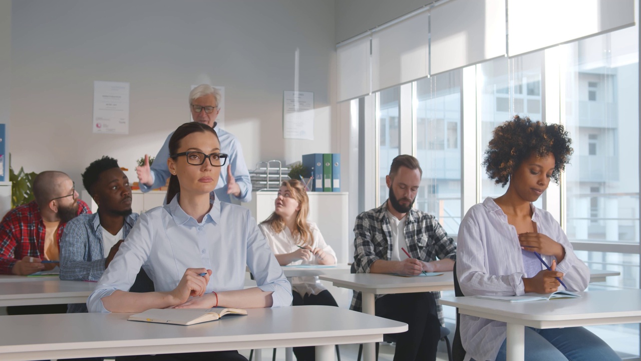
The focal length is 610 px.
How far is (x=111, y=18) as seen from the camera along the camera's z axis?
5.49 m

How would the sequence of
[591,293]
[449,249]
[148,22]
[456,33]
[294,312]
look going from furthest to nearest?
[148,22]
[456,33]
[449,249]
[591,293]
[294,312]

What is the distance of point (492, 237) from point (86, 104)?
4147 mm

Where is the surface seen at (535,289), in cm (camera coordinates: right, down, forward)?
(76, 38, 217)

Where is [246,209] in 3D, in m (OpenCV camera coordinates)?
(-0.26, 0.10, 2.12)

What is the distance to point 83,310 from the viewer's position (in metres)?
2.58

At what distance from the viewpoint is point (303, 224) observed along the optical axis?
4.05 meters

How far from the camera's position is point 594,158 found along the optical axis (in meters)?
4.02

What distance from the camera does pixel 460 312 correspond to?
2.04 m

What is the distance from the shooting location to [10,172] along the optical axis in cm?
481

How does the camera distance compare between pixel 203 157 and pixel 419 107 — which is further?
pixel 419 107

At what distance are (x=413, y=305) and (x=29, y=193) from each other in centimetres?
332

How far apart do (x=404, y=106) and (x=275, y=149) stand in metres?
1.34

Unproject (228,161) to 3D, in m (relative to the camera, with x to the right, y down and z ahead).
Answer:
(-0.57, -0.12, 3.77)

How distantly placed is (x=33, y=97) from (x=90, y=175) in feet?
8.97

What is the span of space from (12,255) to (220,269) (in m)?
1.80

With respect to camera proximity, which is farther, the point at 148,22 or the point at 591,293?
the point at 148,22

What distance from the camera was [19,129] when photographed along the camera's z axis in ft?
16.8

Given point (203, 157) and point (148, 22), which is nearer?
point (203, 157)

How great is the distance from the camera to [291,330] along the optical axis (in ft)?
5.03

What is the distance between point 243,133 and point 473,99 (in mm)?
2235

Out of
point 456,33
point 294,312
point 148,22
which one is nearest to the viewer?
point 294,312

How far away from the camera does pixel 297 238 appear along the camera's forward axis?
13.2 feet
